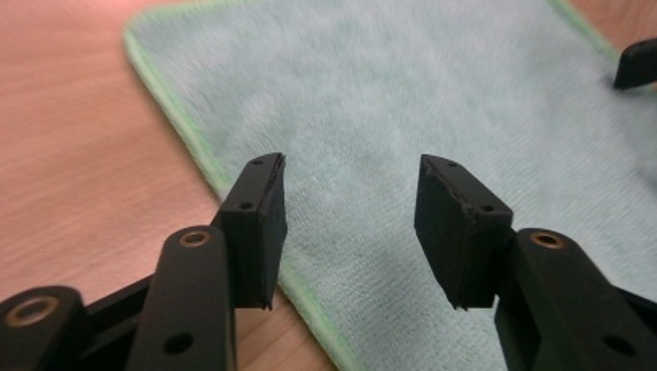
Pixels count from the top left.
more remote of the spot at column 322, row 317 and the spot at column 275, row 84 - the spot at column 275, row 84
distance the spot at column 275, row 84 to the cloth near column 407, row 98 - 6 centimeters
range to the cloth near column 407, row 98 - 16 centimeters
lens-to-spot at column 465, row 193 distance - 8 centimeters
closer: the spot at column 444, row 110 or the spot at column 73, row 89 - the spot at column 73, row 89
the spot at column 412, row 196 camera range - 14 centimeters
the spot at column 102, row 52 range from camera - 13 centimeters
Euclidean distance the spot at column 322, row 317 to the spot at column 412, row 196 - 6 centimeters
